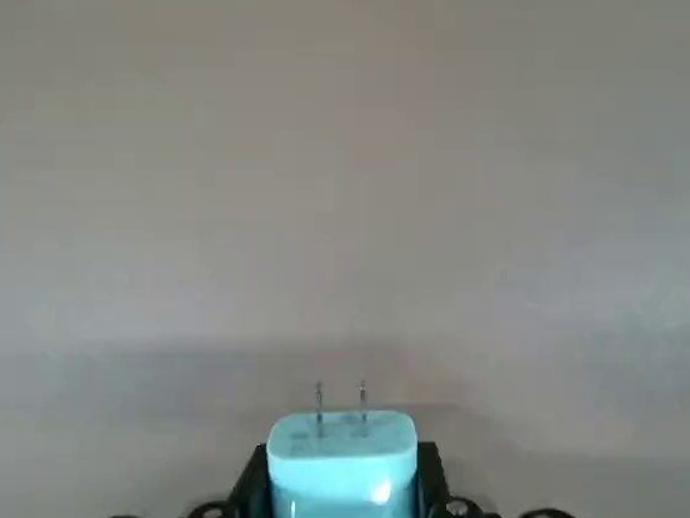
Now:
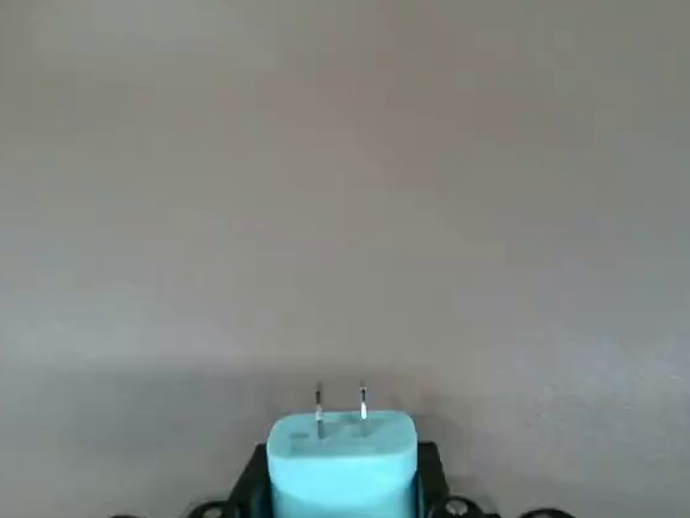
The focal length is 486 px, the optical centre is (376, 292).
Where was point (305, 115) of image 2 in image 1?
[335, 17]
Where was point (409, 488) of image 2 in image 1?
moved
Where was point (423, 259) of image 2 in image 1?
[461, 142]
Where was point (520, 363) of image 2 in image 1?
[560, 227]
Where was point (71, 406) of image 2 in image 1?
[151, 308]
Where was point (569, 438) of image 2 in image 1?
[610, 289]
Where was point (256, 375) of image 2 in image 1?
[318, 264]
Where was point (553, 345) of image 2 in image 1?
[589, 208]
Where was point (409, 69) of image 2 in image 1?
out of view
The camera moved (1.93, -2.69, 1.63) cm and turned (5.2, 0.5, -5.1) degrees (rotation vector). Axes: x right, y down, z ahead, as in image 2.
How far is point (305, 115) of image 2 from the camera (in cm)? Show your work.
Same point in image 1: (335, 17)
Lens distortion: small
With the camera's turn undone = (335, 17) rotated by (-5.2, -0.5, 5.1) degrees = (354, 70)
Shift in x = 354 - 305 = 49 px
Pixels from centre = 354 - 376 = -22 px
Depth = (focal length * move right - pixels from centre * move ahead) / shift = (486 * 1.93 - (-22) * 1.63) / 49 = (937.98 - (-35.86)) / 49 = 973.84 / 49 = 19.9 cm
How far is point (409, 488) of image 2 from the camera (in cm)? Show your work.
Same point in image 1: it moved, so can't triangulate
Depth ~ 13.3 cm
